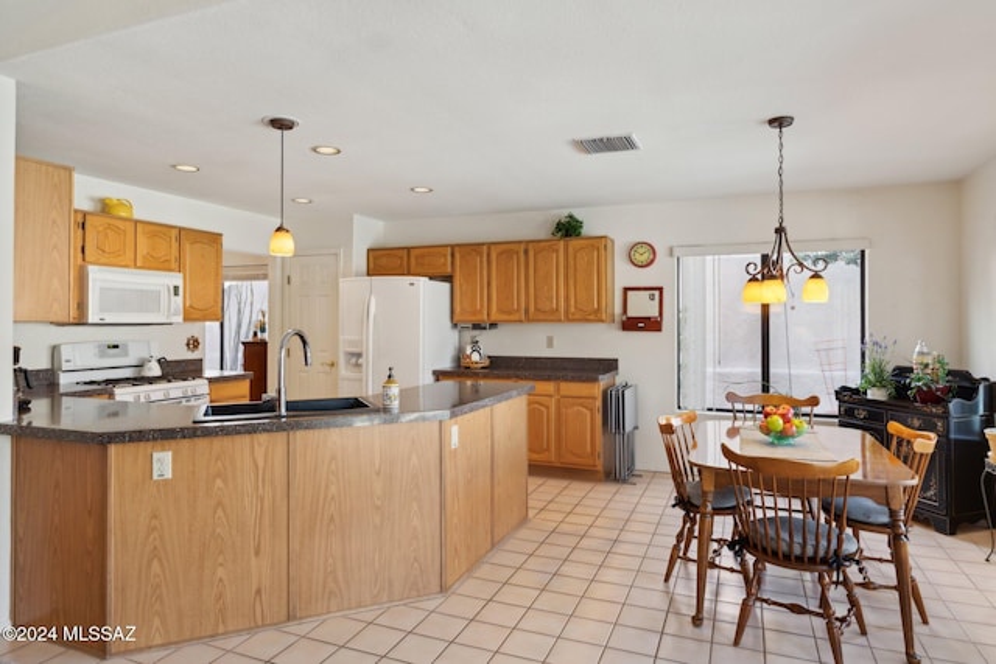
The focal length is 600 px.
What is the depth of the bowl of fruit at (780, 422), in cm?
291.2
